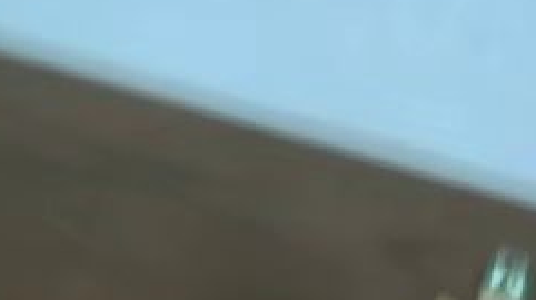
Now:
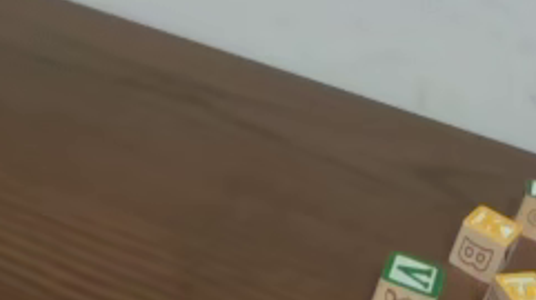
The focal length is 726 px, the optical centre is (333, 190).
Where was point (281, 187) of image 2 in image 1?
[252, 298]
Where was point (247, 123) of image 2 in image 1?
[222, 214]
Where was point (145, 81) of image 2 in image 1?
[124, 172]
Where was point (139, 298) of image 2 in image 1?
out of view
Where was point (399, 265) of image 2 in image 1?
out of view
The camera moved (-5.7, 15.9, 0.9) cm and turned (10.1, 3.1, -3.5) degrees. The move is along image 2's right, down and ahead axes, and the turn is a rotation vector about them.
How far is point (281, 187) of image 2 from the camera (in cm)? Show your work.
Same point in image 1: (252, 298)
Lens distortion: small
Without the rotation = (252, 298) rotated by (-10.1, -3.1, 3.5) degrees = (197, 428)
Disparity in y = 428 - 187 = 241 px
Pixels from centre = 428 - 190 = 238 px
Depth = (focal length × move down - pixels from centre × move ahead) / disparity = (726 × 15.9 - 238 × 0.9) / 241 = (11543.4 - 214.2) / 241 = 11329.2 / 241 = 47.0 cm
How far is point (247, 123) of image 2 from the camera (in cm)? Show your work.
Same point in image 1: (222, 214)
Lens distortion: small
Without the rotation = (222, 214) rotated by (-10.1, -3.1, 3.5) degrees = (173, 337)
Disparity in y = 337 - 123 = 214 px
Pixels from centre = 337 - 190 = 147 px
Depth = (focal length × move down - pixels from centre × move ahead) / disparity = (726 × 15.9 - 147 × 0.9) / 214 = (11543.4 - 132.3) / 214 = 11411.1 / 214 = 53.3 cm
